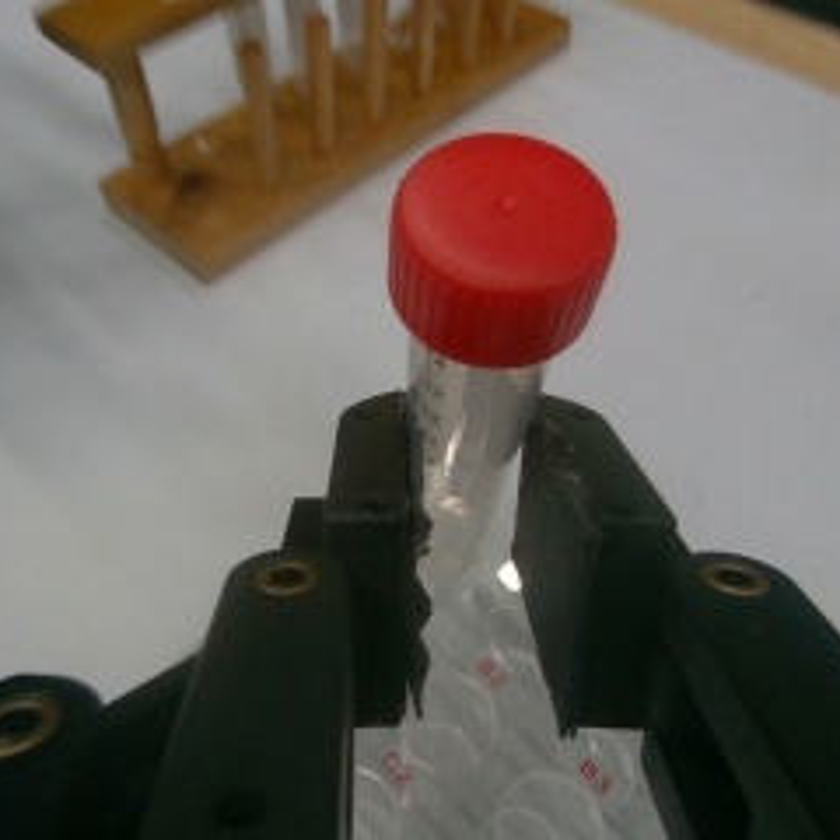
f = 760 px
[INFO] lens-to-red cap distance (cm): 5.6
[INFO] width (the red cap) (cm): 1.6
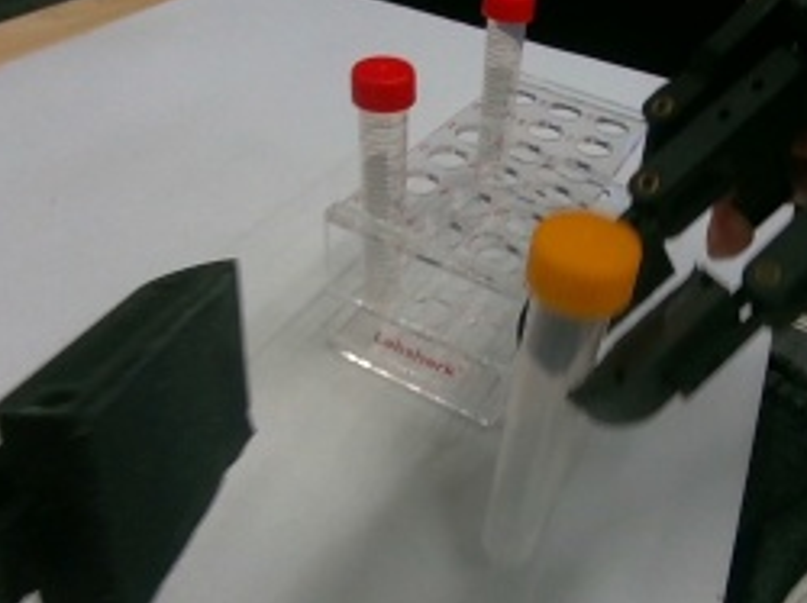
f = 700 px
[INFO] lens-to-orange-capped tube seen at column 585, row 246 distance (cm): 13.3
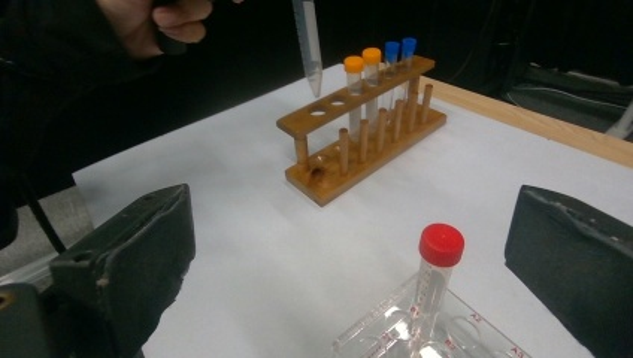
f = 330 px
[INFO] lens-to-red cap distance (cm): 16.0
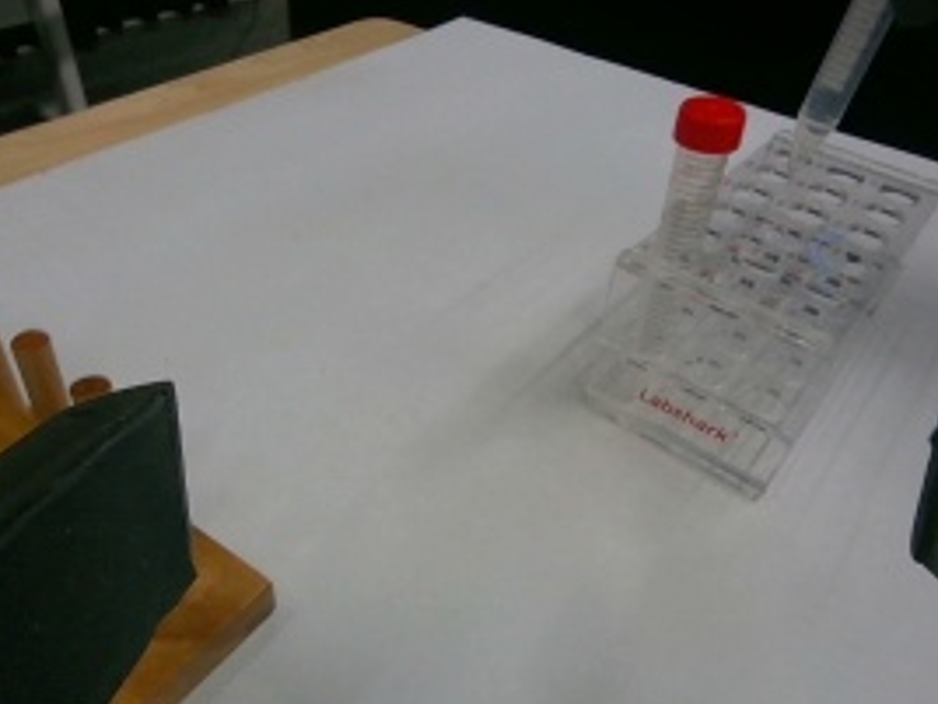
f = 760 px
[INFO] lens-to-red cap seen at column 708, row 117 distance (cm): 23.0
